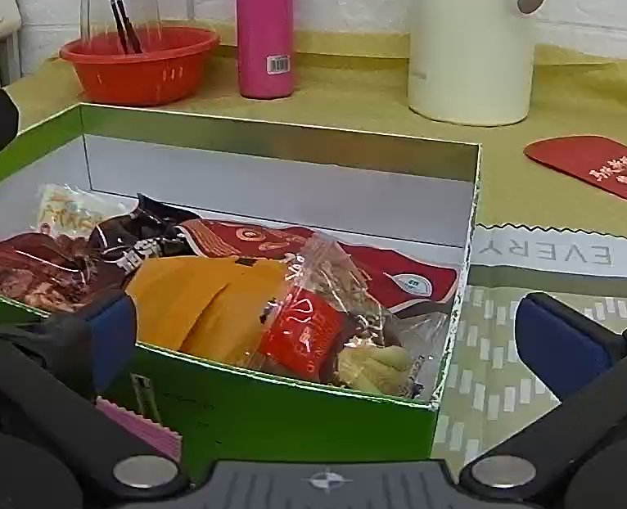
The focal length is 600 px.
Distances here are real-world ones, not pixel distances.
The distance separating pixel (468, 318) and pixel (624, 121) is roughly 412 millimeters.
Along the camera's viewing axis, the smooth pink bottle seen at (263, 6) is 612 millimeters out.
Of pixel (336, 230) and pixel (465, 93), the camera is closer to pixel (336, 230).
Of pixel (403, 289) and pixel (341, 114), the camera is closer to pixel (403, 289).
